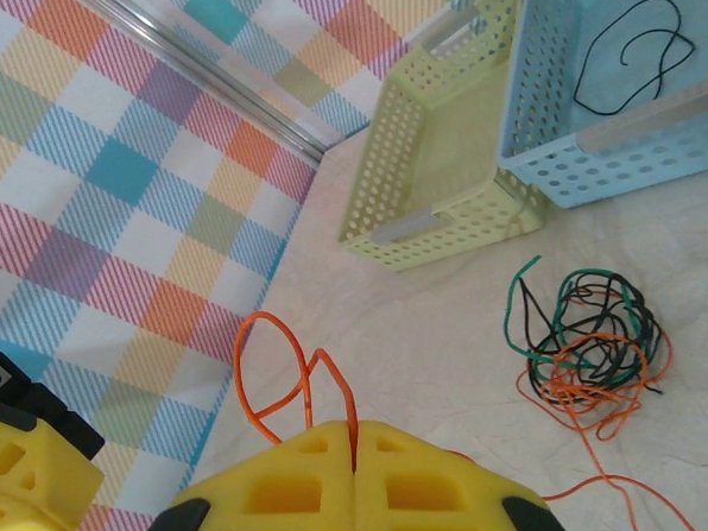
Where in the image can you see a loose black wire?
(625, 56)

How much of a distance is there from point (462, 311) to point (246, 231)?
55.2 cm

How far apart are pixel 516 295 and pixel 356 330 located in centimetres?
21.2

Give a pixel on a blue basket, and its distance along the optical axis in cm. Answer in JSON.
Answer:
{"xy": [590, 163], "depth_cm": 33.1}

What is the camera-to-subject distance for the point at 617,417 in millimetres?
287

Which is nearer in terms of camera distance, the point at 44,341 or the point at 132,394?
the point at 44,341

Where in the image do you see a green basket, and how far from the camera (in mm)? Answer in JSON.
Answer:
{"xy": [435, 175], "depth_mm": 570}

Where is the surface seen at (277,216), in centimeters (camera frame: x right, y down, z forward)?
(-15.2, -9.6, 92.4)

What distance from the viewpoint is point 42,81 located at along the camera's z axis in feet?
2.33

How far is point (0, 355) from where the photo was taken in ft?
0.68

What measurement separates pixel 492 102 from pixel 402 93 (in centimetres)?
13.5

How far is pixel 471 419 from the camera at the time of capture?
0.37 meters

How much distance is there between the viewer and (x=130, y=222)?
2.487ft

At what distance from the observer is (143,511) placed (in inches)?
28.19

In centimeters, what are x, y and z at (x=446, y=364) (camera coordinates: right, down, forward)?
(8.2, 8.8, 41.7)

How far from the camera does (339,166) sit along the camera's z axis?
838 millimetres

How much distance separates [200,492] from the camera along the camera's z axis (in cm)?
6.5

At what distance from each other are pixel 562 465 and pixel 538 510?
27.9cm

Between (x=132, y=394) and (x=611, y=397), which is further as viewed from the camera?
(x=132, y=394)

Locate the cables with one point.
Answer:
[583,342]

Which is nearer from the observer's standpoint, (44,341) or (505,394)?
(505,394)
